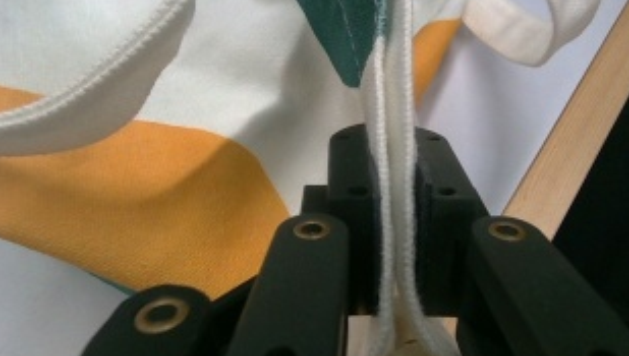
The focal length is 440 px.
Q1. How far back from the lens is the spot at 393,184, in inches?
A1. 3.6in

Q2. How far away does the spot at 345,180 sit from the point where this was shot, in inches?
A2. 3.6in

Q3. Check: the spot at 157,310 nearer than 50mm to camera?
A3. No

